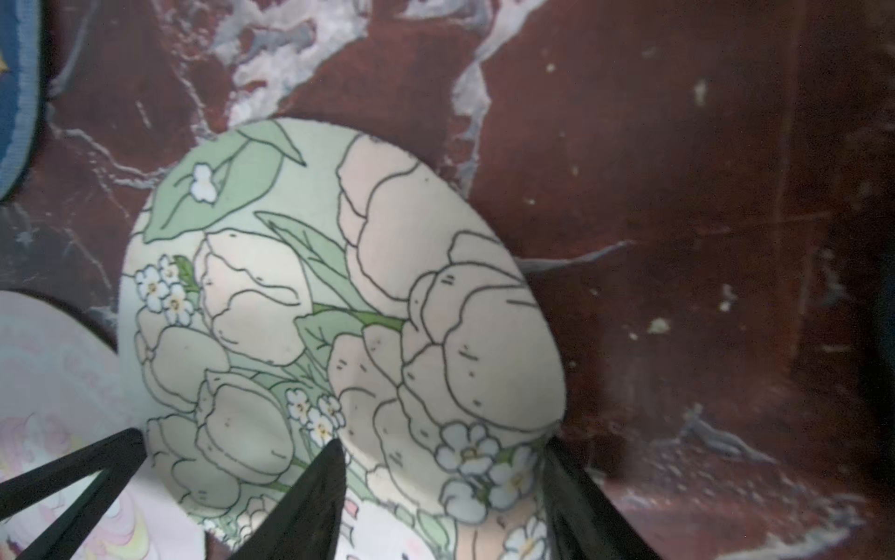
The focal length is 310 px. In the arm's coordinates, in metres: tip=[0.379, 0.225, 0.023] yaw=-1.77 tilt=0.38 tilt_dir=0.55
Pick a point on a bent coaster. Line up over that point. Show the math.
Bent coaster: at (327, 308)
Spot straight below the gripper: (441, 454)
Offset right in the image ≈ -0.034 m
Offset up in the image ≈ 0.041 m
Image right, in the arm's axes = (cos(yaw), sin(yaw)) = (cos(-1.77), sin(-1.77)) = (-0.198, -0.980)
Image up, in the arm's axes = (-sin(yaw), cos(yaw)) = (0.980, -0.198)
Move = offset right · image right + offset up · image up = -0.034 · (-0.198, -0.980) + 0.041 · (0.980, -0.198) = (0.047, 0.025) m
Target = tip + move = (0.379, 0.225) + (0.047, 0.025) = (0.426, 0.250) m
Length of the move = √(0.047² + 0.025²) = 0.053 m
Already lined up (within 0.02 m)? 0.053 ≥ 0.02, so no
